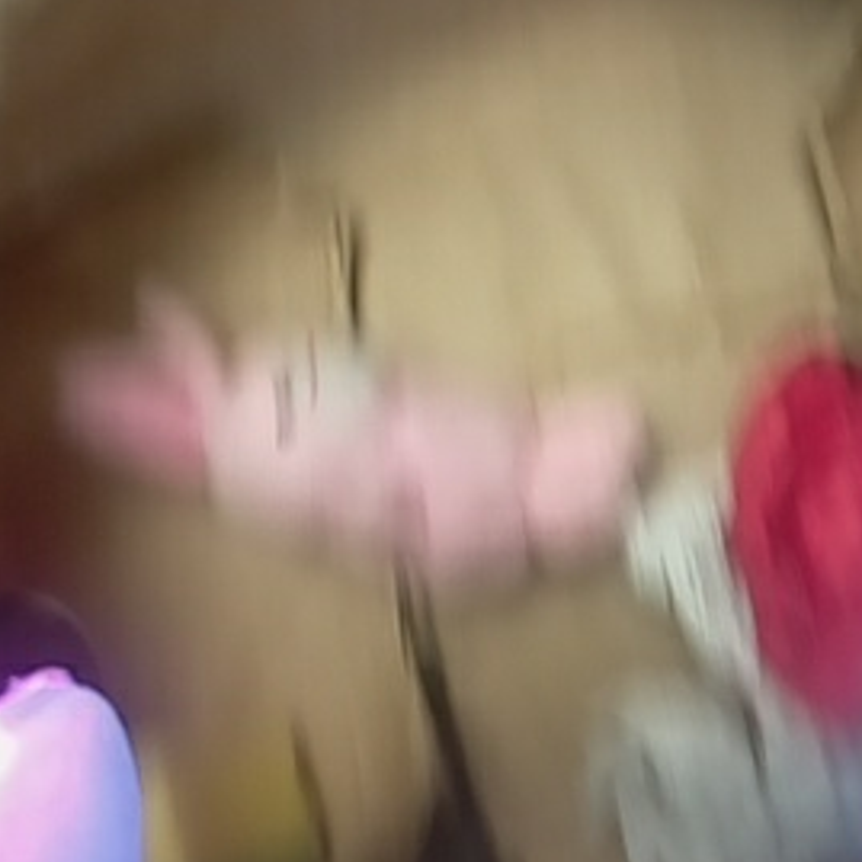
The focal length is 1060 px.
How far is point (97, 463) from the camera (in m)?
0.223
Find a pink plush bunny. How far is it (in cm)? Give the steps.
Location: (450, 479)
Opposite edges: (326, 532), (366, 360)
Apparent size = √((366 - 326)² + (532 - 360)²) = 177 px
Real size ≈ 3.2 cm
Distance = focal length × real size / apparent size = 1060 × 3.2 / 177 = 19.2 cm
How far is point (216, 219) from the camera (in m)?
0.226
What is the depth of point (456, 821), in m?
0.209
